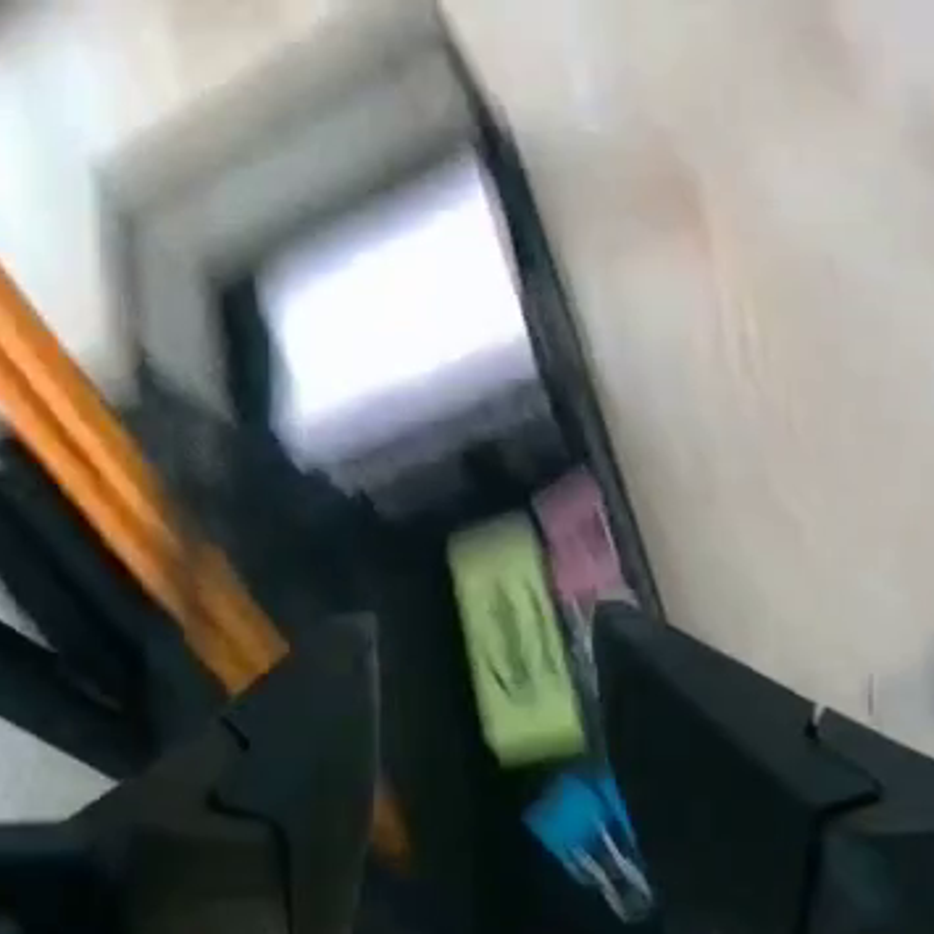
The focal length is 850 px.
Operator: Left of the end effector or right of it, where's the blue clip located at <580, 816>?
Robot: Pretty sure it's right.
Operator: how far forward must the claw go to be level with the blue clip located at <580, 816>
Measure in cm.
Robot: 4.1 centimetres from the fingertips.
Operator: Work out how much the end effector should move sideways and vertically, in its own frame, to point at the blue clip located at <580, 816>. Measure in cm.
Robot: Move 2.6 centimetres to the right and 6.6 centimetres down.
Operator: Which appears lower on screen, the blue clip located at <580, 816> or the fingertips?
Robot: The blue clip located at <580, 816> is lower in the photo.
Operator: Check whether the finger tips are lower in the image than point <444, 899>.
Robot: No.
